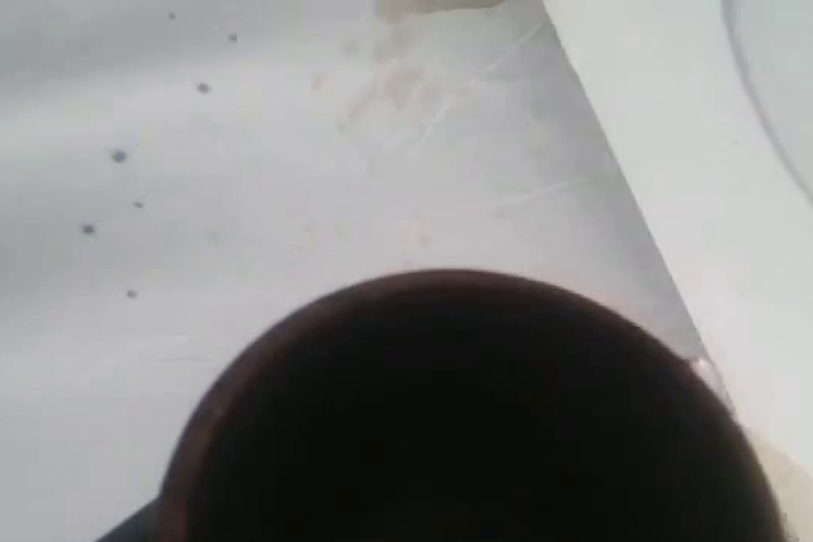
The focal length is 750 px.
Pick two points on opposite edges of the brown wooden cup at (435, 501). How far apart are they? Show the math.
Real span ≈ 7.0 cm
Opposite edges: (161, 501), (774, 501)
Span in pixels = 774 − 161 = 613 px
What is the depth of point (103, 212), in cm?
57.3
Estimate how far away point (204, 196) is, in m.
0.59
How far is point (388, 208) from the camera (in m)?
0.63
